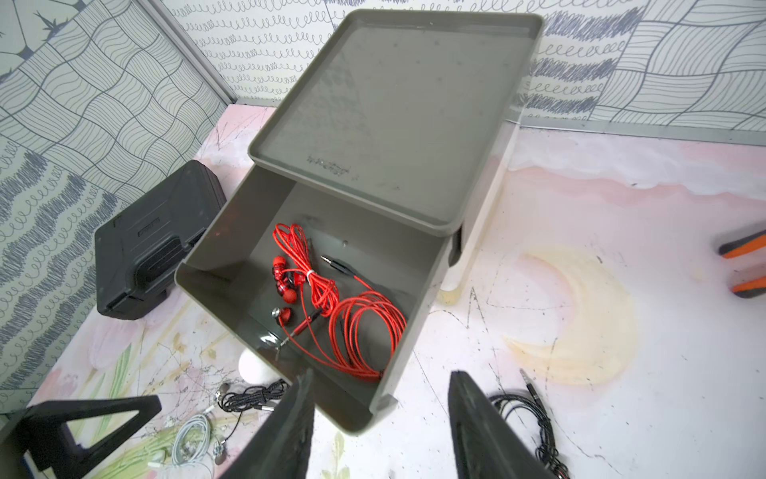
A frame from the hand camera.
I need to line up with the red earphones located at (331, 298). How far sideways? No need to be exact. Left by 42 millimeters.
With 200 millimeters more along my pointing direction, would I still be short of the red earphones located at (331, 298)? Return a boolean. False
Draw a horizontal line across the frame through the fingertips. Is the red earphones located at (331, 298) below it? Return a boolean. False.
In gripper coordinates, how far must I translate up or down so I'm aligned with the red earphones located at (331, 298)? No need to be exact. Down by 57 millimeters.
